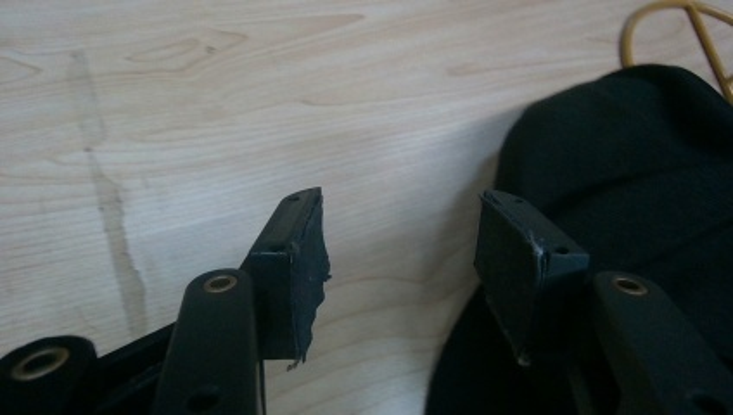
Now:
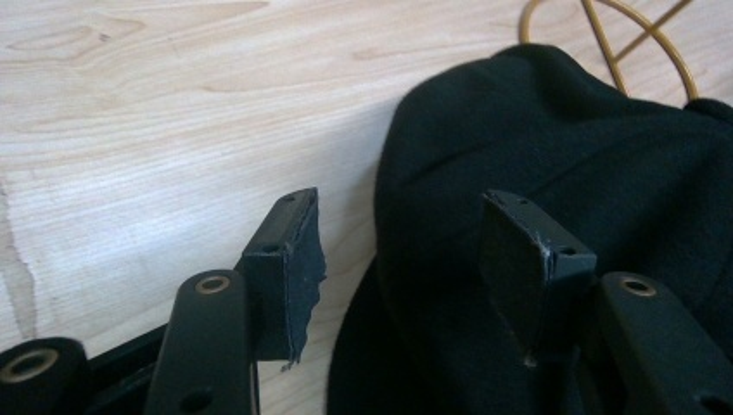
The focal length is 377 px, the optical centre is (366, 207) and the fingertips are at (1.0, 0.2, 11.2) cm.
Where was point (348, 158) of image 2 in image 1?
[444, 178]
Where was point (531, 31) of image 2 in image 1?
[634, 48]
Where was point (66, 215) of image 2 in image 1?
[174, 225]
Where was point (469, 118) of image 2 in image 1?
[595, 145]
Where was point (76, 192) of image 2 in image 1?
[184, 202]
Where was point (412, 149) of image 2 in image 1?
[529, 174]
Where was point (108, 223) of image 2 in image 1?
[211, 235]
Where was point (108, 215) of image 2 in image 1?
[211, 227]
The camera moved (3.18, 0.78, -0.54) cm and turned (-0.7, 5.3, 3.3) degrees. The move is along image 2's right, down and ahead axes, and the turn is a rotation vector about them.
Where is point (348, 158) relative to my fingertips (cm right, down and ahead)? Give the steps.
Same point in image 1: (444, 178)
Lens distortion: small
Without the rotation = (444, 178) rotated by (0.7, -5.3, -3.3) degrees = (406, 170)
Disparity in x = 406 - 348 = 58 px
Pixels from centre = 406 - 366 = 40 px
Depth = (focal length * move right - pixels from centre * move ahead) / disparity = (377 * 3.18 - 40 * (-0.54)) / 58 = (1198.86 - (-21.6)) / 58 = 1220.46 / 58 = 21.0 cm
Right of the camera = (x - centre x) * depth / focal length = (348 - 366) * 21.0 / 377 = -1.0 cm
Down from the camera = (y - centre y) * depth / focal length = (158 - 207) * 21.0 / 377 = -2.7 cm
Offset = (right, down, depth) - fingertips = (-1.0, -2.7, 21.0) - (1.0, 0.2, 11.2) = (-2.0, -2.9, 9.8) cm
Between the fingers? no
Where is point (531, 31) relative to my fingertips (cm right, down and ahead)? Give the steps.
Same point in image 1: (634, 48)
Lens distortion: small
Without the rotation = (634, 48) rotated by (0.7, -5.3, -3.3) degrees = (577, 38)
Disparity in x = 577 - 531 = 46 px
Pixels from centre = 577 - 366 = 211 px
Depth = (focal length * move right - pixels from centre * move ahead) / disparity = (377 * 3.18 - 211 * (-0.54)) / 46 = (1198.86 - (-113.94)) / 46 = 1312.8 / 46 = 28.5 cm
Right of the camera: about 12.6 cm
Down from the camera: about -13.4 cm
Offset = (right, down, depth) - fingertips = (12.6, -13.4, 28.5) - (1.0, 0.2, 11.2) = (11.6, -13.6, 17.3) cm
Between the fingers? no
